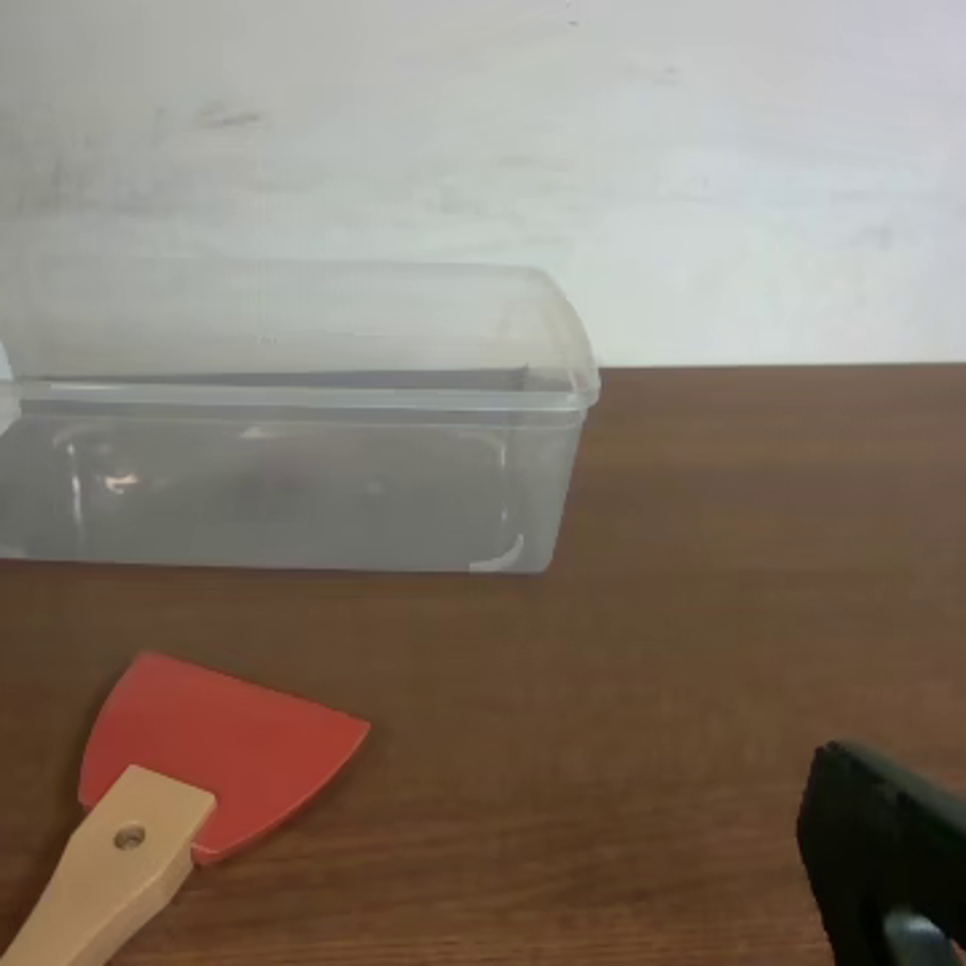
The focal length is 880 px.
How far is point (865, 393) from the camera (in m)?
0.608
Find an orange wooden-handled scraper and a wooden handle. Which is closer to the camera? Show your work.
Orange wooden-handled scraper: pixel (213, 752), depth ≈ 30.1 cm
Wooden handle: pixel (122, 870), depth ≈ 25.8 cm
Comparison: 25.8 < 30.1
Closer: wooden handle
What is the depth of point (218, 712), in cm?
31.7
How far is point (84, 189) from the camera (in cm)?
55.4
